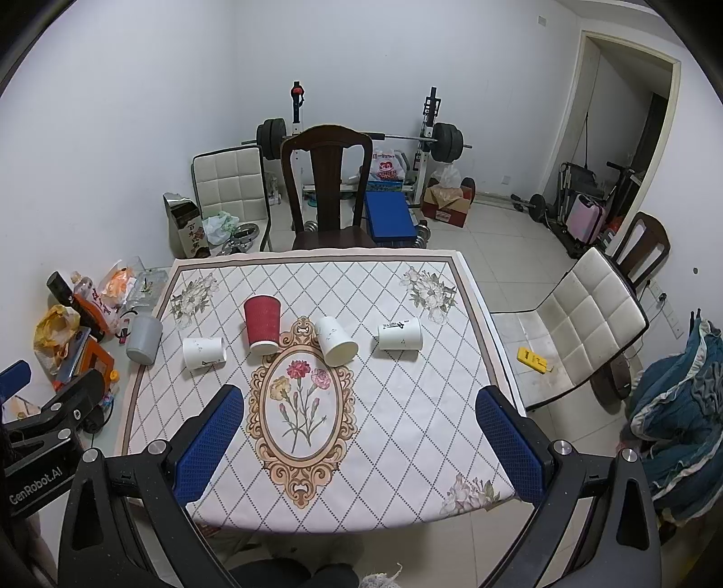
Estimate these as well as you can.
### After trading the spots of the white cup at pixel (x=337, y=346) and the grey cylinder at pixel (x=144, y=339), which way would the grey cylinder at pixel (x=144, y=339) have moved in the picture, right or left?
Right

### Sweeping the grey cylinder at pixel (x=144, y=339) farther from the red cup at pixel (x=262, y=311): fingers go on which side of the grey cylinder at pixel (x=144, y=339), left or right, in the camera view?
Right

